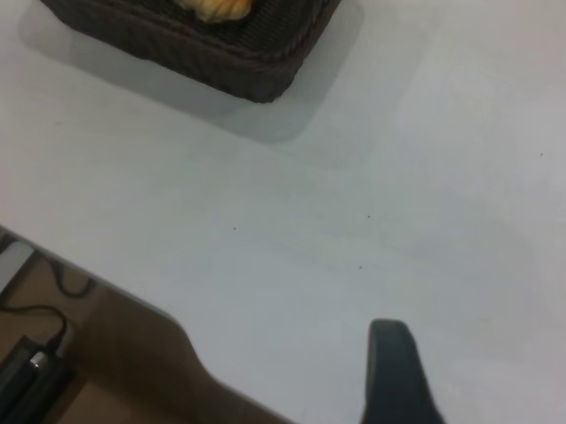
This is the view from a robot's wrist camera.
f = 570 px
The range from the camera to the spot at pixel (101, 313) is one hundred thirty-one centimetres.
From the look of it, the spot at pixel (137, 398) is one hundred twenty-two centimetres from the camera.
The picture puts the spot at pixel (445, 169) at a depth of forty-nine centimetres.
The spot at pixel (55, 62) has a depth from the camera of fifty-four centimetres.
